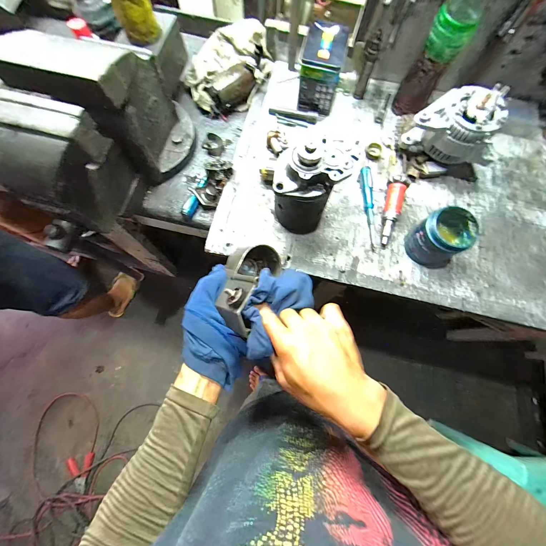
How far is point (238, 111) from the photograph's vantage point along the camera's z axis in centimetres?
69.0

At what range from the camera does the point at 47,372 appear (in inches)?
55.01

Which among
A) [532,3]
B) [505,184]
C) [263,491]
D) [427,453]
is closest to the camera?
[427,453]

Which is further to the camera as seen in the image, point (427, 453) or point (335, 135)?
point (335, 135)

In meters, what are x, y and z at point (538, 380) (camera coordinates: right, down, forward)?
(1.389, 0.564, 1.311)

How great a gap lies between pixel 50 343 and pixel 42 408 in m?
0.34

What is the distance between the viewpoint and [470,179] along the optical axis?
2.009 feet

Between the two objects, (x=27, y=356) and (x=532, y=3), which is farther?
(x=27, y=356)

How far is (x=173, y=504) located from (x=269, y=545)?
5.72 inches

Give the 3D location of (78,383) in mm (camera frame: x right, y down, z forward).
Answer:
(-1058, 604, 1362)

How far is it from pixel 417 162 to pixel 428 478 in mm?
623

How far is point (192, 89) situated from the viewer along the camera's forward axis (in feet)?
2.17

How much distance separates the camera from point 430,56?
1.725ft

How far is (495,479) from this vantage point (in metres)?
0.22

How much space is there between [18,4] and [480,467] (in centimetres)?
135.2

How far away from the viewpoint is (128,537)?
10.01 inches

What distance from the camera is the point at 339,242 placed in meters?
0.56

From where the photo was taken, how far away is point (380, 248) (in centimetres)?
55.8

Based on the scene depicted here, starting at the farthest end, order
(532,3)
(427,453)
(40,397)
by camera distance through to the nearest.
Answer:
(40,397) → (532,3) → (427,453)

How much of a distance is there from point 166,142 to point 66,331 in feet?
4.63

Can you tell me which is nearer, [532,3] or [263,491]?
[263,491]

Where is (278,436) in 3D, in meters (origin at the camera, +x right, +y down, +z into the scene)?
(0.007, 0.222, 0.341)

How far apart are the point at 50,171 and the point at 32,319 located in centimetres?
149.1
